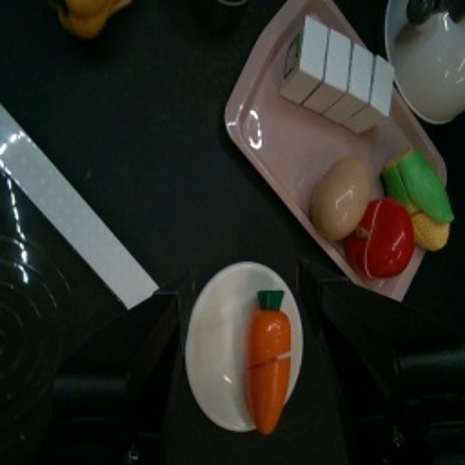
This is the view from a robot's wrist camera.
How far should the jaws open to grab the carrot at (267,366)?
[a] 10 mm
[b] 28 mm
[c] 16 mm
[b] 28 mm
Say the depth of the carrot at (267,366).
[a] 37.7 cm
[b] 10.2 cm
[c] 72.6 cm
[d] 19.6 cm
[d] 19.6 cm
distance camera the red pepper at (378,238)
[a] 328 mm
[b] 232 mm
[b] 232 mm
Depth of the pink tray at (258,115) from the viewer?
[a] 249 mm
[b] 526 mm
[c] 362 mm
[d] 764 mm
[a] 249 mm
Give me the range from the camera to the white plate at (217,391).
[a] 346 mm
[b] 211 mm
[b] 211 mm
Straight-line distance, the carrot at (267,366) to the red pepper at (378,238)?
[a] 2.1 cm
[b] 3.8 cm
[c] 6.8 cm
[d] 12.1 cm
[d] 12.1 cm
